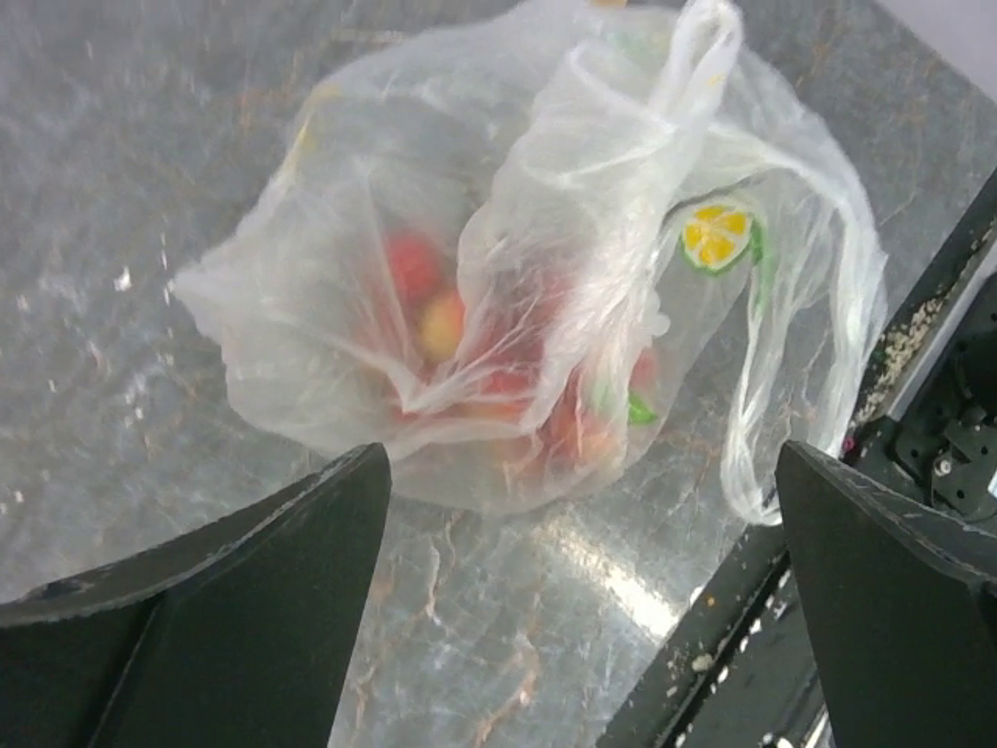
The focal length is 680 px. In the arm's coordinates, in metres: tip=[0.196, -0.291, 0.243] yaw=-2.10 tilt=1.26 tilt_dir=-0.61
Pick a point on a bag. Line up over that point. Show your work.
Bag: at (560, 170)
Going straight down, the gripper lands at: (486, 567)
Gap right in the image ~ 0.004 m
Gap up in the image ~ 0.123 m
Image right, in the arm's axes = (cos(yaw), sin(yaw)) = (cos(-2.10), sin(-2.10)) = (-0.505, -0.863)
Image up, in the arm's axes = (-sin(yaw), cos(yaw)) = (0.863, -0.505)
Move = gap right * image right + gap up * image up = 0.004 * (-0.505, -0.863) + 0.123 * (0.863, -0.505) = (0.104, -0.066) m
New position = tip + move = (0.196, -0.291) + (0.104, -0.066) = (0.300, -0.357) m
Length of the move = sqrt(0.104**2 + (-0.066)**2) = 0.123 m
Lined up before the move (within 0.02 m)? 0.123 >= 0.02, so no
